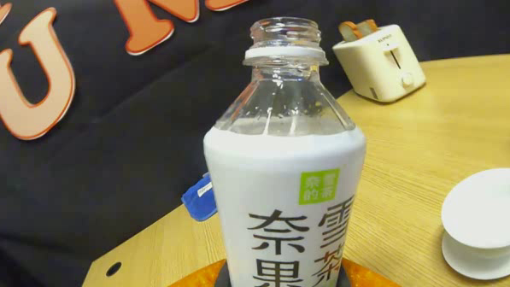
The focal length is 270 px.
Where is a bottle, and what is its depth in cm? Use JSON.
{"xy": [285, 144], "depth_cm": 7.6}
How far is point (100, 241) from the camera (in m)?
0.65
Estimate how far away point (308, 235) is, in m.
0.09
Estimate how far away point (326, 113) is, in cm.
8.7
